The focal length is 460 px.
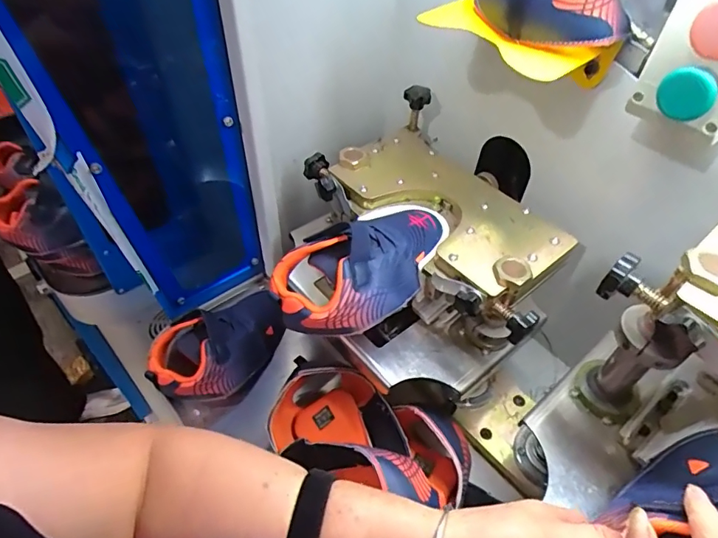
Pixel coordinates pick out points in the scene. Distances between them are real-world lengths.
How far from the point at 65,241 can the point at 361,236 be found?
1.692 ft

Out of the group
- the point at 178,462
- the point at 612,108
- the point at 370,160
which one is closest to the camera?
the point at 178,462

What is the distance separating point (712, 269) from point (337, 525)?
11.75 inches

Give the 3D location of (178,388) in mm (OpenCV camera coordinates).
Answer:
(-227, 151, 585)

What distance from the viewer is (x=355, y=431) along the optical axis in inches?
22.15

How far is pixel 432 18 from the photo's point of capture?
46.8cm

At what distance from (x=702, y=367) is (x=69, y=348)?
170.2 cm

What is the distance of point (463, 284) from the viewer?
470 mm

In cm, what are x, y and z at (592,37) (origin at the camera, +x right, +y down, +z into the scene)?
(18.9, -18.7, 37.5)

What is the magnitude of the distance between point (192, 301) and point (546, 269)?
0.494 m

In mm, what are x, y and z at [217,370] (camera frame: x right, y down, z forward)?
(-182, 131, 598)

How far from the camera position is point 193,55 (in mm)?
739

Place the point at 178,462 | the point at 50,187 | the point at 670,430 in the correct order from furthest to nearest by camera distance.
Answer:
the point at 50,187
the point at 670,430
the point at 178,462

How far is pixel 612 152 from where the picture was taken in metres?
0.484

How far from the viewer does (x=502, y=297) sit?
467 mm

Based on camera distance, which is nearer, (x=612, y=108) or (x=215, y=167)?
(x=612, y=108)

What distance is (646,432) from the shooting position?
1.331 ft

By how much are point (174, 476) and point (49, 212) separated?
1.857ft

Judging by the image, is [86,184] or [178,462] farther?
[86,184]

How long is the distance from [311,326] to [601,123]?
0.358 meters

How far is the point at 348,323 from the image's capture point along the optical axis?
0.454m

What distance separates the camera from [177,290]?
67.0 cm

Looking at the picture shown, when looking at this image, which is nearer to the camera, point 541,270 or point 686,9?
point 686,9
